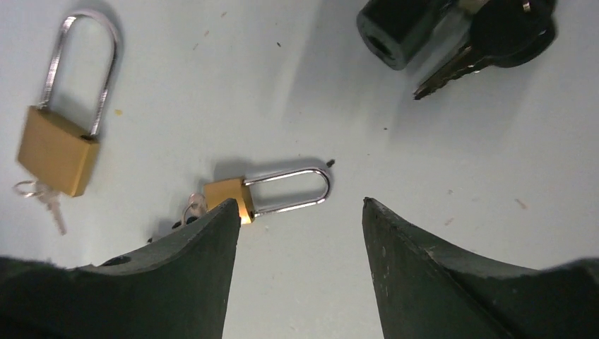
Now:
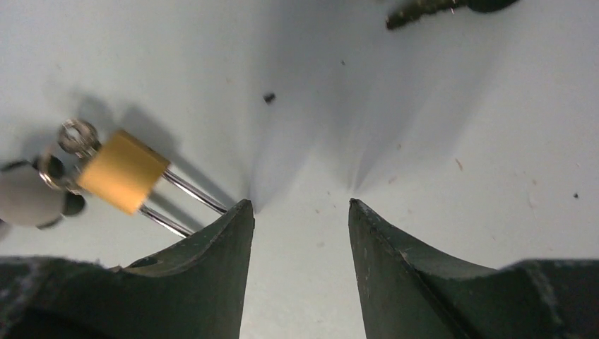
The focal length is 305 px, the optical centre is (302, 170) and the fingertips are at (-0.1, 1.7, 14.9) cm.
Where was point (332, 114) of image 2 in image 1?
[382, 170]
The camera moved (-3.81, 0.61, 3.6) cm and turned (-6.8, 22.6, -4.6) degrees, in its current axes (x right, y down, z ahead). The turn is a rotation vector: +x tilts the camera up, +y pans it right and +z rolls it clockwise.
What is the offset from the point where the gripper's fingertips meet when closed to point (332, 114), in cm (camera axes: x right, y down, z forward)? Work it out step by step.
Same point in image 1: (382, 170)
Lens distortion: small
With the camera's turn undone = (382, 170) rotated by (6.8, -22.6, 4.6) degrees = (261, 135)
Parallax in x = 261 − 332 = -71 px
Pixels from centre = 261 − 302 = -41 px
Depth = (focal length × move right − pixels from centre × move ahead) / parallax = (305 × (-3.81) − (-41) × 3.6) / (-71) = (-1162.05 − (-147.6)) / (-71) = -1014.45 / (-71) = 14.3 cm
Right of the camera = (x − centre x) × depth / focal length = (332 − 302) × 14.3 / 305 = 1.4 cm
Down from the camera = (y − centre y) × depth / focal length = (114 − 170) × 14.3 / 305 = -2.6 cm
Offset = (right, down, depth) − fingertips = (1.4, -2.6, 14.3) − (-0.1, 1.7, 14.9) = (1.5, -4.3, -0.6) cm
If I closed now, would that point be between the fingertips? no
